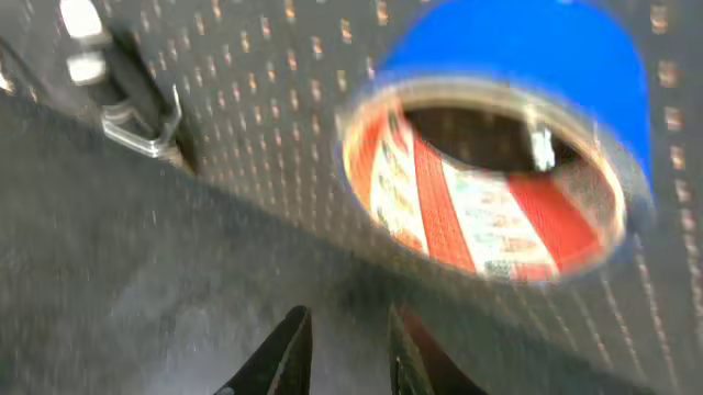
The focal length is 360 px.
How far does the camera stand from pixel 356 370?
0.918 feet

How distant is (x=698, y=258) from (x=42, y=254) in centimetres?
44.2

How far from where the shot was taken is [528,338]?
11.60 inches

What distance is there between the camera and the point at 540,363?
288mm

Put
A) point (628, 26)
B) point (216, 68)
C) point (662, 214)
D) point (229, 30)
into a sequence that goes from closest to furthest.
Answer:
point (628, 26) < point (662, 214) < point (229, 30) < point (216, 68)

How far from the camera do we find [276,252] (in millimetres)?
319

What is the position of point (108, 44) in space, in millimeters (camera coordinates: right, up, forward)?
(-137, 89, 203)

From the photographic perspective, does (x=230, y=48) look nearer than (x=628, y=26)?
No

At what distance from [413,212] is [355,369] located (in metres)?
0.177

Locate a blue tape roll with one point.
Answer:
[516, 45]

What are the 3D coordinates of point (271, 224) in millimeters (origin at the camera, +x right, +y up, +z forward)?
(-71, -21, 330)

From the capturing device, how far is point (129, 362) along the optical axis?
0.900ft

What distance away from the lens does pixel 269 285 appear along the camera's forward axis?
306mm

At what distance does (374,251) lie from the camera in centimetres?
29.6

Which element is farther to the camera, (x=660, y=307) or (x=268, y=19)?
(x=660, y=307)

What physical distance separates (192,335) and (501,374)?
24.7cm

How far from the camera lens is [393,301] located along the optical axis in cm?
30.5

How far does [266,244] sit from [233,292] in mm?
49
